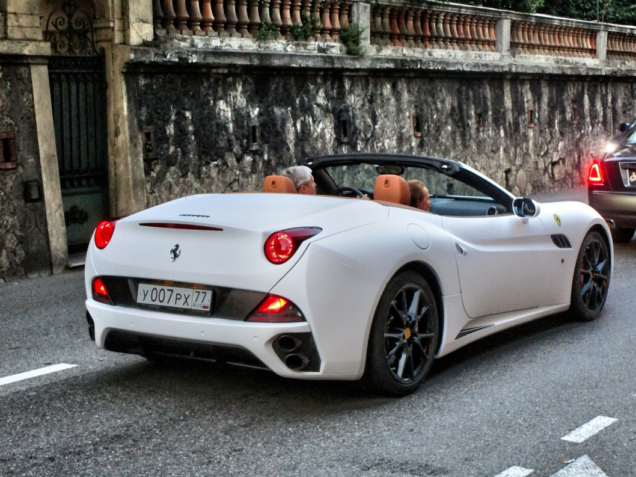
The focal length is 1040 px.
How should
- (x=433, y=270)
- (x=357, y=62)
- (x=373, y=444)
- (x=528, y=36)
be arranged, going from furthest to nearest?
(x=528, y=36) > (x=357, y=62) > (x=433, y=270) > (x=373, y=444)

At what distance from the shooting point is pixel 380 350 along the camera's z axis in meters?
5.33

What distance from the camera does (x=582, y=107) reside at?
70.6 feet

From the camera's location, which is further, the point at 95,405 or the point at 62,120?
the point at 62,120

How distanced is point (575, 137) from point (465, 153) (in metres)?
4.30

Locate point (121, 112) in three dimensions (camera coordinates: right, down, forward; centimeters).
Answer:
(-228, -146, 1214)

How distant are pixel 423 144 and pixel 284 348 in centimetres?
1224

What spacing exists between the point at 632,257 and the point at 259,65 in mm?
5395

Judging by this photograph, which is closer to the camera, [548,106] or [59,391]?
[59,391]

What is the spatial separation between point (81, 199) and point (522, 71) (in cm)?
996

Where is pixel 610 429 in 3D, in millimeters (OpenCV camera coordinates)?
(1408, 920, 5020)

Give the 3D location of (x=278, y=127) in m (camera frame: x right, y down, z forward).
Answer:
(-0.54, -1.50, 14.14)

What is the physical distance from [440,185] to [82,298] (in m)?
3.77

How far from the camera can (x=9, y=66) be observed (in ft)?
35.0

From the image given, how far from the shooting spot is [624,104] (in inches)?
921

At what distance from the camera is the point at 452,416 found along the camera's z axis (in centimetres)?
525

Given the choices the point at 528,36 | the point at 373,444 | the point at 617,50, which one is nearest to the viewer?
the point at 373,444

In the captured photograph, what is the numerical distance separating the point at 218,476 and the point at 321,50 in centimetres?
1133

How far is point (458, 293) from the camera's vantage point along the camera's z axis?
5988 millimetres

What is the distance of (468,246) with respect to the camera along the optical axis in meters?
6.11

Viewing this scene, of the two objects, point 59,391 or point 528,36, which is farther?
point 528,36

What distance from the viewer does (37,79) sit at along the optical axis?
10.9 m

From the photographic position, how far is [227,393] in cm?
566
